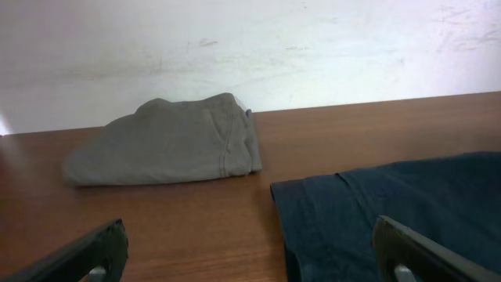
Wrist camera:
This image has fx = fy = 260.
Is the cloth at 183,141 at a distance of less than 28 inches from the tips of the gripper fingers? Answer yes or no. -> yes
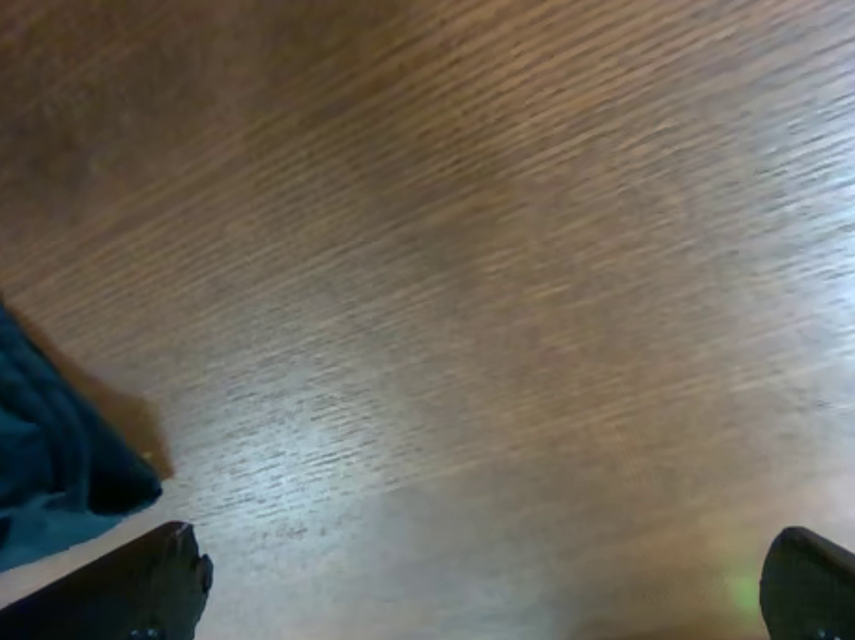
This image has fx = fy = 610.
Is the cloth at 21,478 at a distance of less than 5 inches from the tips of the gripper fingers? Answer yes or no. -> no
